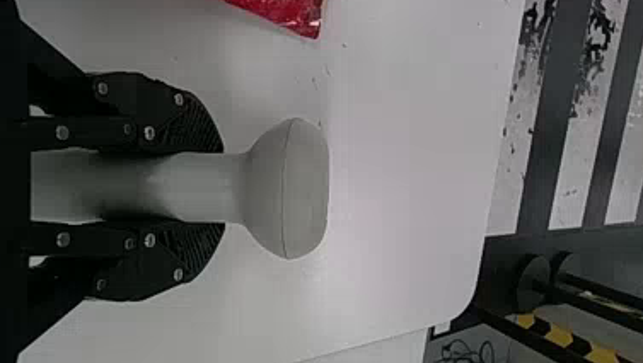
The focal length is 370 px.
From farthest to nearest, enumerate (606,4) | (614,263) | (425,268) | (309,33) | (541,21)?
(614,263) → (606,4) → (541,21) → (425,268) → (309,33)

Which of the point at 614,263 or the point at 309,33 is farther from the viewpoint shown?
the point at 614,263

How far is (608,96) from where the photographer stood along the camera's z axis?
2043 mm

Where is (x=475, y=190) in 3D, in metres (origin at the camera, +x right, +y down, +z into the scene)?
(0.152, 0.008, 0.359)

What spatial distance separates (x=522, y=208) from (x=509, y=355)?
0.82 metres

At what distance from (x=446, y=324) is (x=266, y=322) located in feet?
5.06

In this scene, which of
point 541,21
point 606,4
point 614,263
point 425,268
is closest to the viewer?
point 425,268

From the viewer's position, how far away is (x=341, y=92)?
26.3cm

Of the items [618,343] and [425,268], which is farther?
[618,343]

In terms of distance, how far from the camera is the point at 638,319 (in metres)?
1.49

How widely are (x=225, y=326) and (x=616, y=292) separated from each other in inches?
92.25

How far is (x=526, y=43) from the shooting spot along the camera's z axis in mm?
1568

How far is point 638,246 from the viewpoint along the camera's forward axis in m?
2.71

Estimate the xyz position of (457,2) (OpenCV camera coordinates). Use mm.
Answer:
(115, -151, 305)

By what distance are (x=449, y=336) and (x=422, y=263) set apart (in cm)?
150.2

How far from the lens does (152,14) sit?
19.7 centimetres

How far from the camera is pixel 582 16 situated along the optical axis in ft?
5.77

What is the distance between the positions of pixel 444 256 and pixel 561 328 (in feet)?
6.22

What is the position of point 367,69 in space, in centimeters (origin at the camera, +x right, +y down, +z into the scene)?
(3.4, -8.2, 27.0)

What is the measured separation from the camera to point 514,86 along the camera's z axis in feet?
5.15

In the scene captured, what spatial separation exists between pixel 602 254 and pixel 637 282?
0.84 meters

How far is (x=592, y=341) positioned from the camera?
1736mm

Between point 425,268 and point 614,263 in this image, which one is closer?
point 425,268
